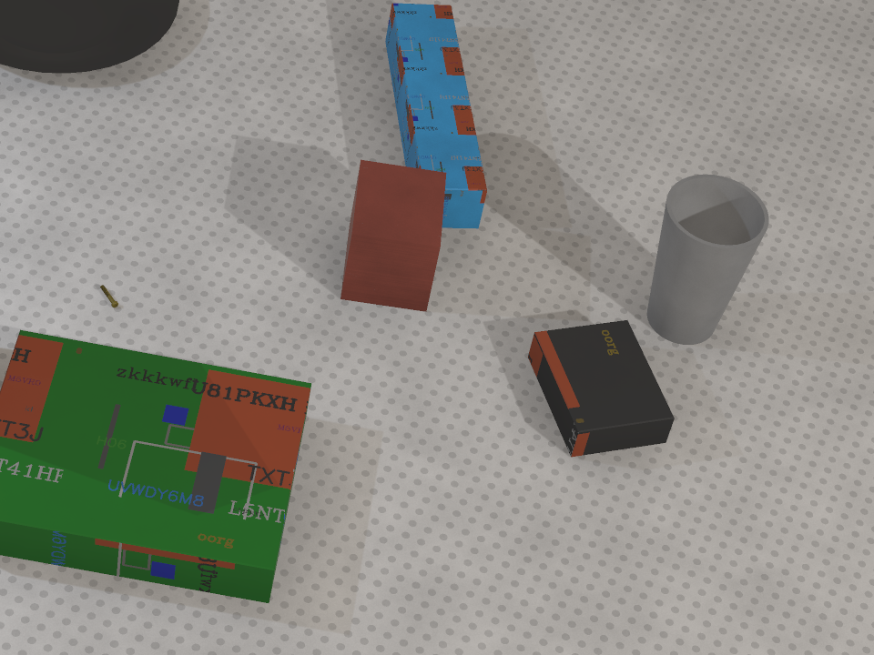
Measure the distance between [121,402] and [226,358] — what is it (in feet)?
0.349

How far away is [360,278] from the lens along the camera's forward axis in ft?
5.077

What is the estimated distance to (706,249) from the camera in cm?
150.2

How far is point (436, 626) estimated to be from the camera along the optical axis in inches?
54.68

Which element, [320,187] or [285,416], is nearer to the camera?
[285,416]

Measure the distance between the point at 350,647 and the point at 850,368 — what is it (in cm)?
44.2

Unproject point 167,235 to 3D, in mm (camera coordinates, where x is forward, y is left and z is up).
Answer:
(1580, 189, 65)

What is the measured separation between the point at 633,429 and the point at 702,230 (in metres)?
0.166

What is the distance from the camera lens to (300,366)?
1516 mm

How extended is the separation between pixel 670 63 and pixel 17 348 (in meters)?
0.613

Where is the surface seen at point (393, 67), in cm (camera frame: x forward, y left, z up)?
(171.7, 3.3, 19.7)

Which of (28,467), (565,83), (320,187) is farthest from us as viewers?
(565,83)

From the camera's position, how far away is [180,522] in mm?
1369

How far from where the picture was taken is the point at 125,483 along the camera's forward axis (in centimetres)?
138.2

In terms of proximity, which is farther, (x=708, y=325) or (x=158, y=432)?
(x=708, y=325)

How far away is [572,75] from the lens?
1.763 m

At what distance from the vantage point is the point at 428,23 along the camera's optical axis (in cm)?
171.7
